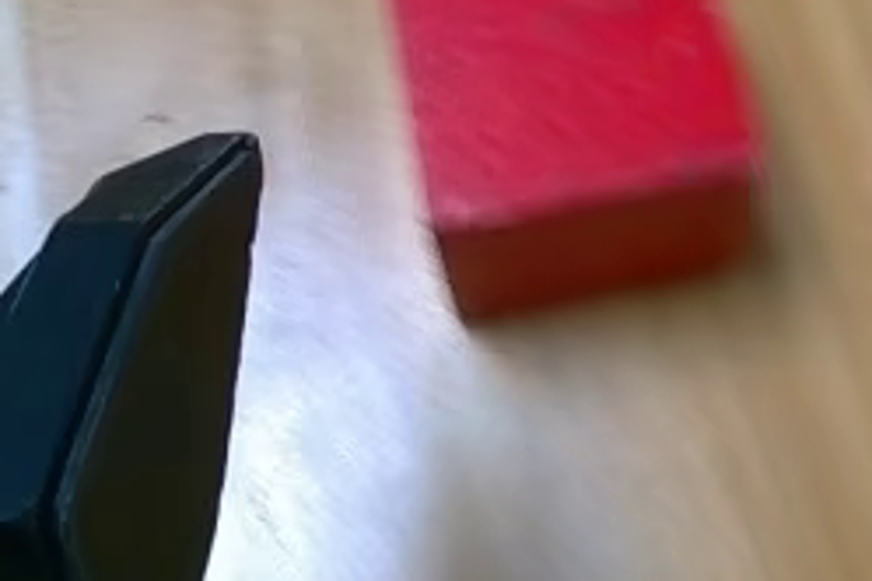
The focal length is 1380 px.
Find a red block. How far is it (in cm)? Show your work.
Position in the image: (569, 92)
Edges: (410, 136), (746, 67)
Size in pixels = √((746 − 410)² + (136 − 67)²) = 343 px
Real size ≈ 4.0 cm
Depth = focal length × real size / size in pixels = 1380 × 4.0 / 343 = 16.1 cm
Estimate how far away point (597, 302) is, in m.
0.188
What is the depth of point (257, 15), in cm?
21.0
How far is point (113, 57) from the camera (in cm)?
20.7
